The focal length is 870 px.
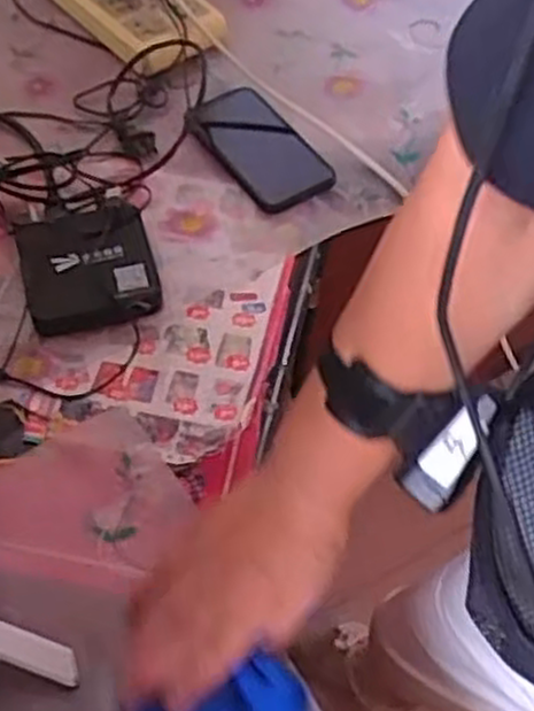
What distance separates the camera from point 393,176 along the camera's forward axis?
77.3cm

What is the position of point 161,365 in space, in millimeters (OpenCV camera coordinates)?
(-79, 9, 641)

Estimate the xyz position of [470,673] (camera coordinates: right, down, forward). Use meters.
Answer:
(0.154, 0.243, 0.657)

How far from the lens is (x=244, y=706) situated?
0.477m

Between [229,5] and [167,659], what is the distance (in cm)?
63.5

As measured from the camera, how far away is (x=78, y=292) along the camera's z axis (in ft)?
2.113

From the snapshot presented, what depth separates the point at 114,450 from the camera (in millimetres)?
594

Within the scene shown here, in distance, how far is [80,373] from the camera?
0.633 m

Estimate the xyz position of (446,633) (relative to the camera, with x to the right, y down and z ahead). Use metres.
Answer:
(0.138, 0.216, 0.668)

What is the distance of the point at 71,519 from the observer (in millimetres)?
567

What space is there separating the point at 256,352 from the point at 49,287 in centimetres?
16.0

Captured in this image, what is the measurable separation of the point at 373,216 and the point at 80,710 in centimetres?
46.2

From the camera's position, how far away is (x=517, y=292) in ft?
1.384

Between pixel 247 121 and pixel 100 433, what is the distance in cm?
34.3

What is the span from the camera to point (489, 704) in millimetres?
653

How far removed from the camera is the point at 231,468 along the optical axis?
580mm

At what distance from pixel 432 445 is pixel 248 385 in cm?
20.0

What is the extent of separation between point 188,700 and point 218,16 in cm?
61.0
